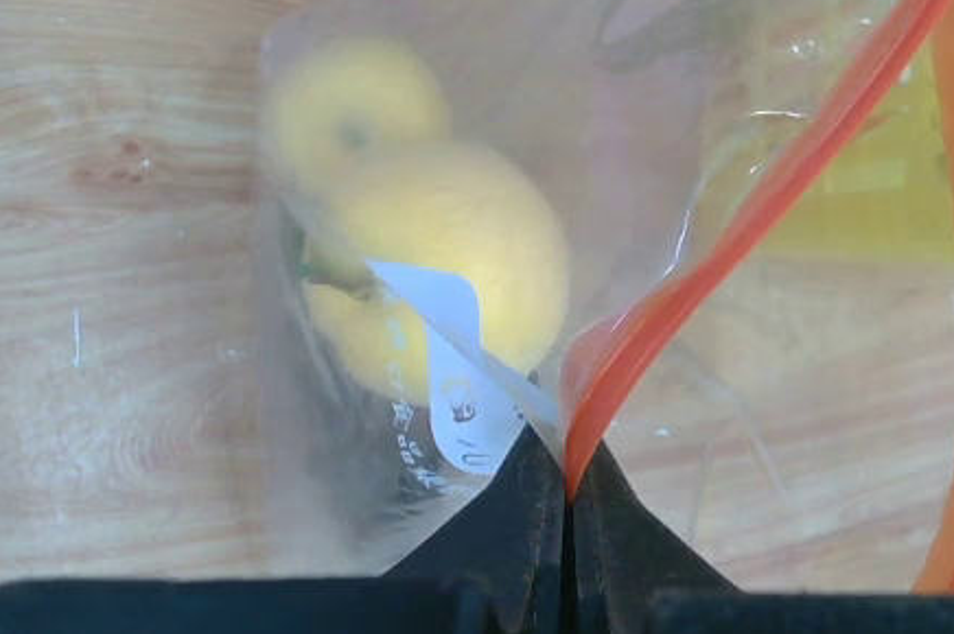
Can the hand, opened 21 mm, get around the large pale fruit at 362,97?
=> no
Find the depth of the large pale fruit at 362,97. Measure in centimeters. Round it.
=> It's about 33 cm away.
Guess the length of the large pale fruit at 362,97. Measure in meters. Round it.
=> Estimated 0.07 m.
